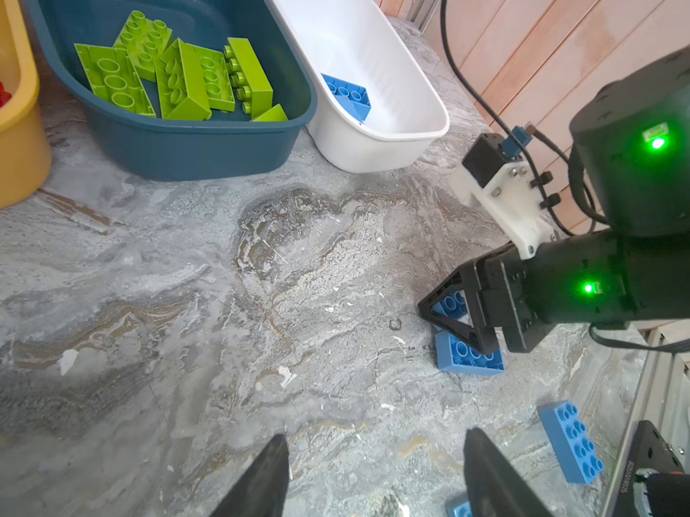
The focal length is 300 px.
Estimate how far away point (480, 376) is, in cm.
29.5
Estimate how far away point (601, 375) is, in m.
0.391
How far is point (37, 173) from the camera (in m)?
0.178
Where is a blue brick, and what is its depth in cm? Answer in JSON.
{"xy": [458, 358], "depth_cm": 27.4}
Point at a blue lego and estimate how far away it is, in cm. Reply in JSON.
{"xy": [571, 443], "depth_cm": 29.0}
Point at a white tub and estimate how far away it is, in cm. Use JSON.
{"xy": [351, 45], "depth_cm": 41.0}
